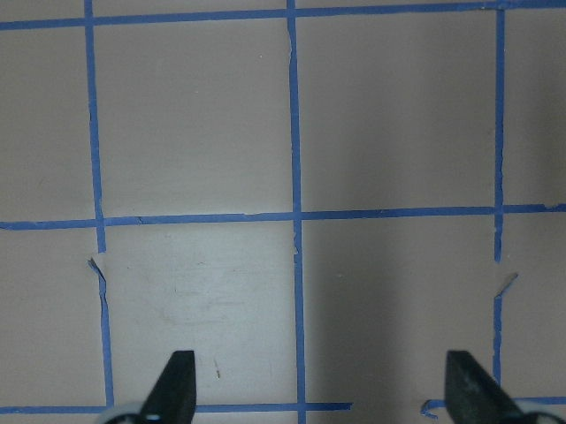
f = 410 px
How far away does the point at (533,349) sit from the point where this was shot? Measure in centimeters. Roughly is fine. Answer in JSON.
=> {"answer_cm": 50}
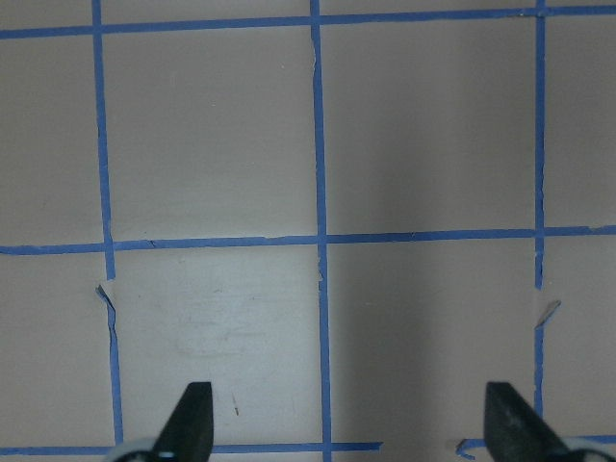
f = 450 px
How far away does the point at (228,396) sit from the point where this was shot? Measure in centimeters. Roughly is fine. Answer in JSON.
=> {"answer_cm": 51}
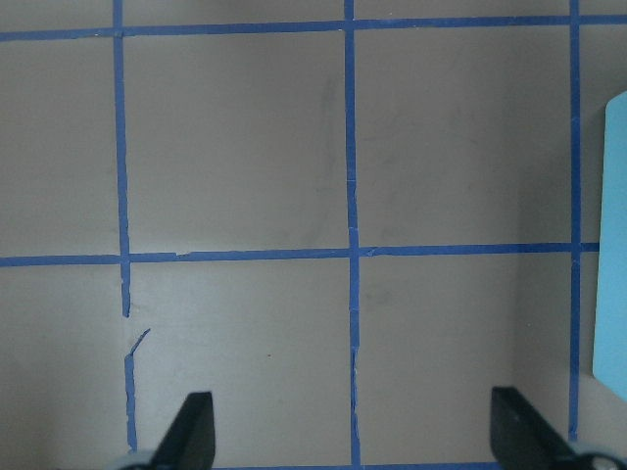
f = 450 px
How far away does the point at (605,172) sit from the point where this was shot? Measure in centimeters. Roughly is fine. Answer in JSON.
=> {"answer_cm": 47}
